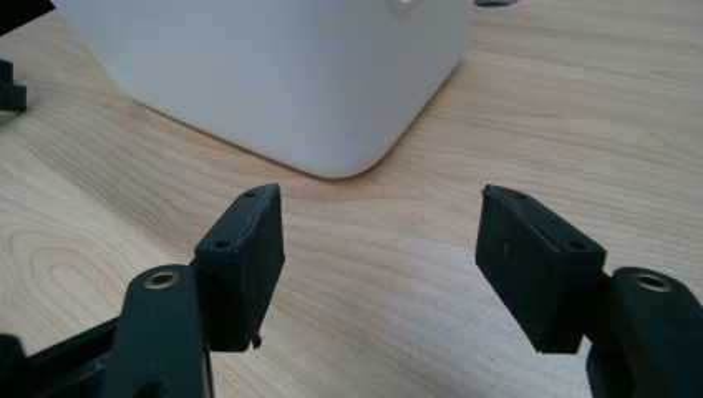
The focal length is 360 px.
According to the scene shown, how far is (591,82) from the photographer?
0.23 metres

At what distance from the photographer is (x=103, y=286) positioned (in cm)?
19.3

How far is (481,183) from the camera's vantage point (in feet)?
0.65

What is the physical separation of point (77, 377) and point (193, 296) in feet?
0.07

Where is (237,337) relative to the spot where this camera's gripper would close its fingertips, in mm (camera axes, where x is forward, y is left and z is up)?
(-38, 32, -20)

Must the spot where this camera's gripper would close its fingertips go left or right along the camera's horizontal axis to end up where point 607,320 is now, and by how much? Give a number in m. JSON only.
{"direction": "right", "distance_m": 0.039}

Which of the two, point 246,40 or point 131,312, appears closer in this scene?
point 131,312

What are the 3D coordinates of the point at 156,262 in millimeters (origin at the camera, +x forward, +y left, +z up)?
(197, 106, -35)

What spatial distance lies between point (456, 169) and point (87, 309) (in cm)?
21.1

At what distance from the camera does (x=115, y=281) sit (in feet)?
0.64

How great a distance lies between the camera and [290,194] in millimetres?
213

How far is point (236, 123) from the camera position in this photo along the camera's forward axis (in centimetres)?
20.5

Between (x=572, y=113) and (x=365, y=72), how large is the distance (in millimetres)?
146

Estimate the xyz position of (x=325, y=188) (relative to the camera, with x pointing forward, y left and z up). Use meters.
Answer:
(0.212, 0.014, 0.007)

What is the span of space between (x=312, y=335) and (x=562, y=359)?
101 mm

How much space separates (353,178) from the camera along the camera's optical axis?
0.21m

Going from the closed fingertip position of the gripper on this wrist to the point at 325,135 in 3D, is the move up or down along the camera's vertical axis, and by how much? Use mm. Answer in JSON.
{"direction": "up", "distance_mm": 39}

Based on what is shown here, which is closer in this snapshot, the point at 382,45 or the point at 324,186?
the point at 382,45

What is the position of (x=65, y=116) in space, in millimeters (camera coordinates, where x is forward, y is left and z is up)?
(311, 248, 73)

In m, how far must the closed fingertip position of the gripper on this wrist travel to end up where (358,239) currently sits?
0.07

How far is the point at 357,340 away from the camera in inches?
6.10

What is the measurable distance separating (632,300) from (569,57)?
0.25m

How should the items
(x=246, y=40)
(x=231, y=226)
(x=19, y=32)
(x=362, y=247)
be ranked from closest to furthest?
(x=231, y=226) < (x=246, y=40) < (x=362, y=247) < (x=19, y=32)

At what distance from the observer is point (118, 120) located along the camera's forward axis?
0.29 m

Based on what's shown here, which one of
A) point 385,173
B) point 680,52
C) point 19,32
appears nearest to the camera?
point 385,173

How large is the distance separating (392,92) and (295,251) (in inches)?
3.71

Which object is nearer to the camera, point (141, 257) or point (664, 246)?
point (664, 246)
